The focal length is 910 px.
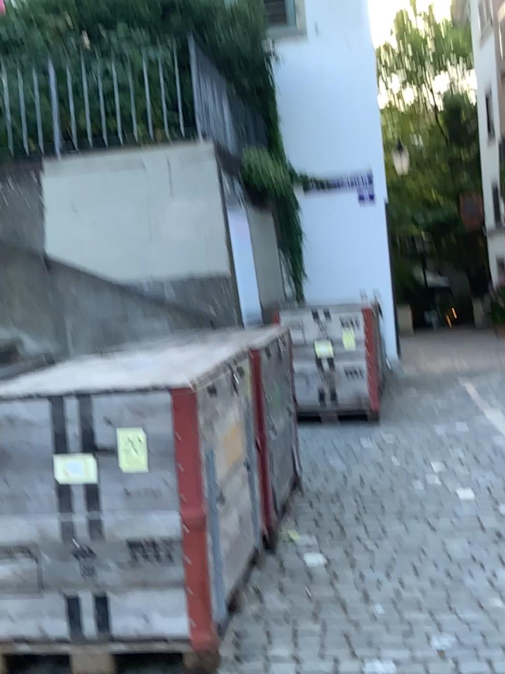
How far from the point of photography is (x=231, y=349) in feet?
12.3

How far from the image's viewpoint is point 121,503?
9.58 feet

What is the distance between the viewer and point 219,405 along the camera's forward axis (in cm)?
351

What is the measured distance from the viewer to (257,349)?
13.5 feet

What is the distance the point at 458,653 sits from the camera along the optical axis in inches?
115

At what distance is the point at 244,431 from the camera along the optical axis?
12.6 feet

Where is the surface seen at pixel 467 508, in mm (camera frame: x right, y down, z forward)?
(1023, 816, 4400)

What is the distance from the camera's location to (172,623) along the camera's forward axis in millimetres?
2924

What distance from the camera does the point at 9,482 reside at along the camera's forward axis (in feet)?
9.79

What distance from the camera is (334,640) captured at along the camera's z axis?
3.07 metres

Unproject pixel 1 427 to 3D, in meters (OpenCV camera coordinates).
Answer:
(-0.82, 0.29, 2.97)

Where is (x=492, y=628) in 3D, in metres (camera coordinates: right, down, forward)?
(0.80, 0.96, 3.08)
